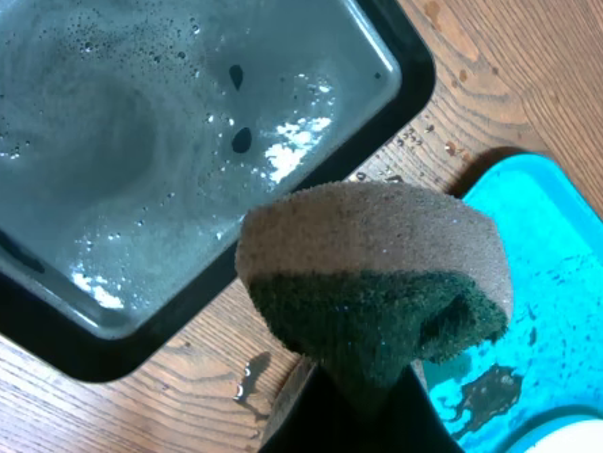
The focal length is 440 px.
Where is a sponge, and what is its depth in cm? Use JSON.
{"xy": [373, 269], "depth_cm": 6.7}
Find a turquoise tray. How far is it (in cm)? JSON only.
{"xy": [595, 356], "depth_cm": 41.9}
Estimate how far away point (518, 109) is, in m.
0.325
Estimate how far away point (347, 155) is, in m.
0.276
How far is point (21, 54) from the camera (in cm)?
22.0
